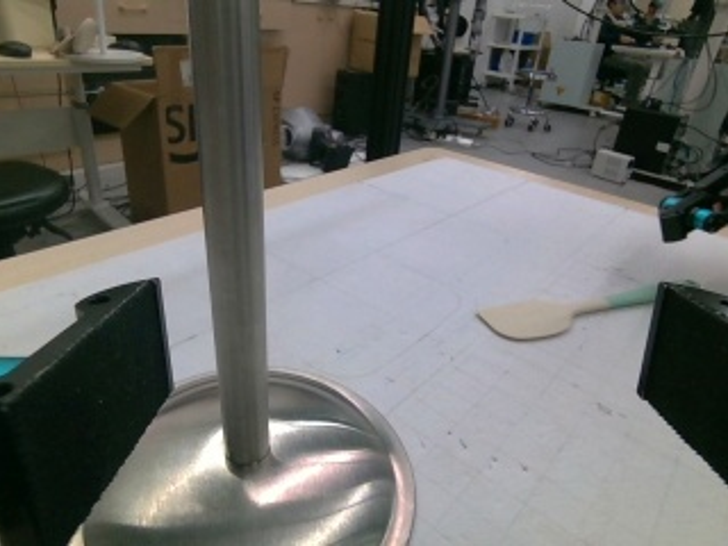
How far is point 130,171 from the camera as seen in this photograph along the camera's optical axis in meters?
1.702

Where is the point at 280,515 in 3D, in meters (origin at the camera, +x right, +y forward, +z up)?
(-0.033, 0.198, -0.098)

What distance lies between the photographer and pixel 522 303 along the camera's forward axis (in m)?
0.386

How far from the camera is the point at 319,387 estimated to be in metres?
0.271

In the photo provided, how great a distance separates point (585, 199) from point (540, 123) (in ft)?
10.813

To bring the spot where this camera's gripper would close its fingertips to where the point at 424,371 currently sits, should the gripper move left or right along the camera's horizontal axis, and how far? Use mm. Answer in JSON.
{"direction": "right", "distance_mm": 29}

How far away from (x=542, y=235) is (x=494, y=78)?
401.5cm

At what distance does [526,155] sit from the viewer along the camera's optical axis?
3066mm

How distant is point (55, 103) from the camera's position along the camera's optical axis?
1805mm

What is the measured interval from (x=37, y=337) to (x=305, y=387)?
0.168 m

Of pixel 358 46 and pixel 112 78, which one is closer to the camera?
pixel 112 78

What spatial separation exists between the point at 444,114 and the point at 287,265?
3.226 meters

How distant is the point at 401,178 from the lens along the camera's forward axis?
0.654m

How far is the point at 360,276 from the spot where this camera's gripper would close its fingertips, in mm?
289

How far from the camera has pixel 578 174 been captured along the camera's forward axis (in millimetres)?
2896

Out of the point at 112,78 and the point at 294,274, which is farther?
the point at 112,78

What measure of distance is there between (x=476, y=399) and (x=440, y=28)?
3470 millimetres

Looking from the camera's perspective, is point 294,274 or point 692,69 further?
point 692,69

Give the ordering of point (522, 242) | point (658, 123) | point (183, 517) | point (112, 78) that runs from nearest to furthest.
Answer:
point (183, 517)
point (522, 242)
point (112, 78)
point (658, 123)

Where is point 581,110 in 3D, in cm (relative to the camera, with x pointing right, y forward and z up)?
(170.0, 388.1, 127.4)

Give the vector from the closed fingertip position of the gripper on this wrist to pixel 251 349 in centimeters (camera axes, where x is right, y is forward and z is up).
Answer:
(-5.0, 7.2, -2.1)

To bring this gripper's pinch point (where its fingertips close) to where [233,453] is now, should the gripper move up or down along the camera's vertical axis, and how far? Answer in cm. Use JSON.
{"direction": "down", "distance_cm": 6.9}

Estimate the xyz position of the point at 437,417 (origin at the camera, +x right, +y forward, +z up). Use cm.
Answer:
(4.0, 26.7, -7.8)

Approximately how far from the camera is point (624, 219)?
58.8cm

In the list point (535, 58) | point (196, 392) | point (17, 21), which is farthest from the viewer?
point (535, 58)

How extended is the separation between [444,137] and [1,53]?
8.237 ft

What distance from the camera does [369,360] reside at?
12.02 inches
